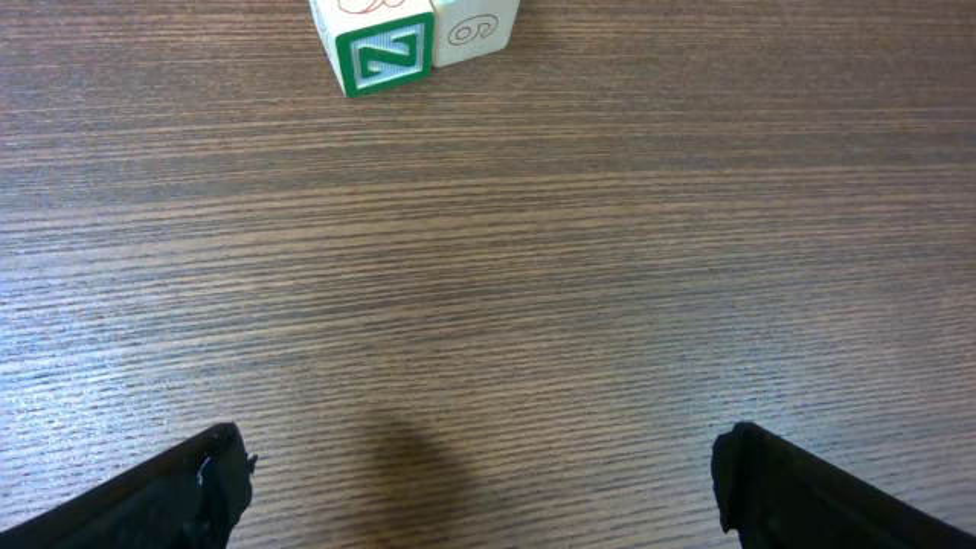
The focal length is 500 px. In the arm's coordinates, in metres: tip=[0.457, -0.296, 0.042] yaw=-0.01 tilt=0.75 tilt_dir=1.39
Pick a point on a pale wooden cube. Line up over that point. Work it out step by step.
Pale wooden cube: pixel (374, 31)
Spot straight below the gripper: (457, 440)
Offset right in the image ≈ -0.030 m
Offset up in the image ≈ 0.111 m
Image right, in the arm's axes = (cos(yaw), sin(yaw)) = (cos(-0.01), sin(-0.01)) = (1.000, -0.010)
Image up, in the arm's axes = (-sin(yaw), cos(yaw)) = (0.010, 1.000)
Move = offset right × image right + offset up × image up = -0.030 × (1.000, -0.010) + 0.111 × (0.010, 1.000) = (-0.029, 0.111) m
Goal = tip + move = (0.457, -0.296) + (-0.029, 0.111) = (0.428, -0.185) m
Distance to move = √((-0.029)² + 0.111²) = 0.115 m
Already lined up (within 0.02 m)? 0.115 ≥ 0.02, so no
